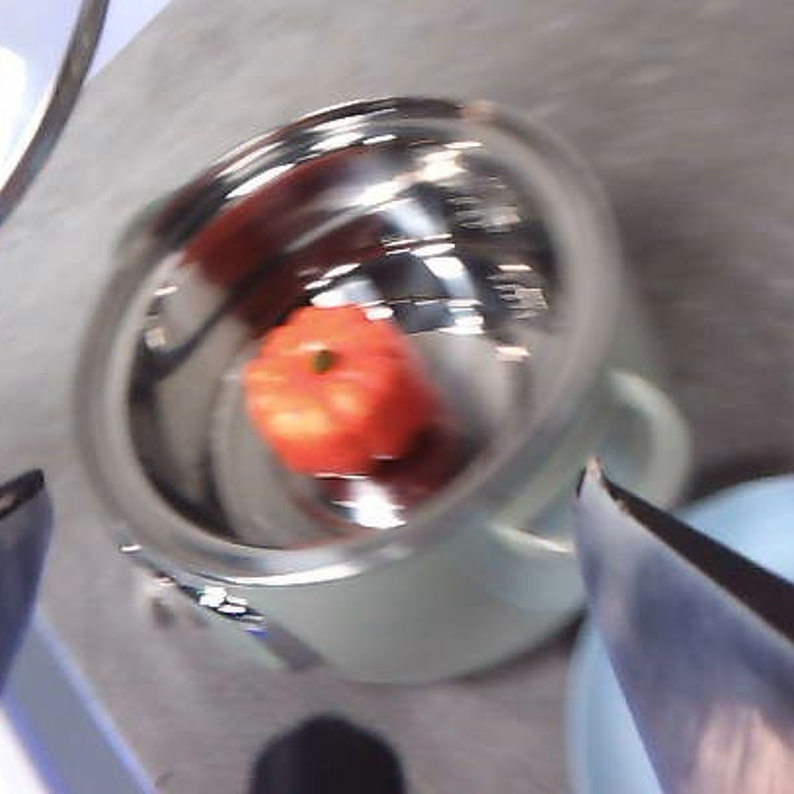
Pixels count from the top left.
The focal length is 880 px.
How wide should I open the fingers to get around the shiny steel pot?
8.5 inches
